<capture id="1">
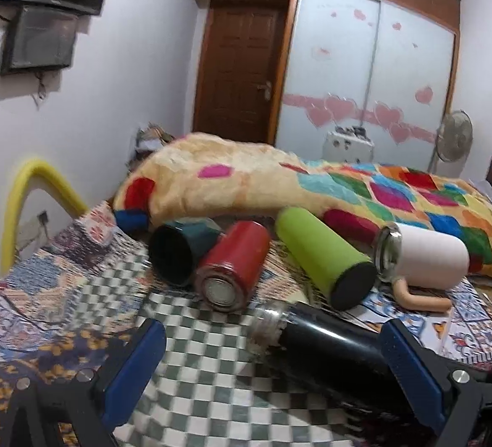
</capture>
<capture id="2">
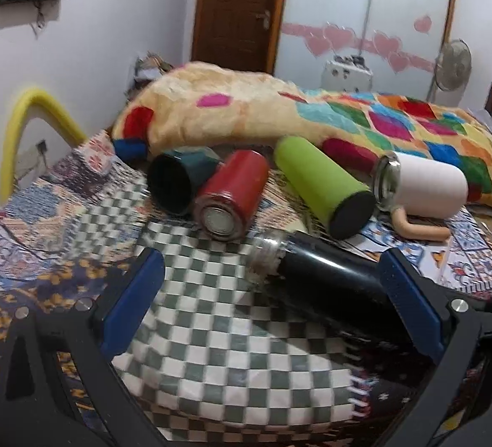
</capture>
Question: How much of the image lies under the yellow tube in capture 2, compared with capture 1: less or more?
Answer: more

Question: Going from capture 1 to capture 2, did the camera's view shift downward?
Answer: yes

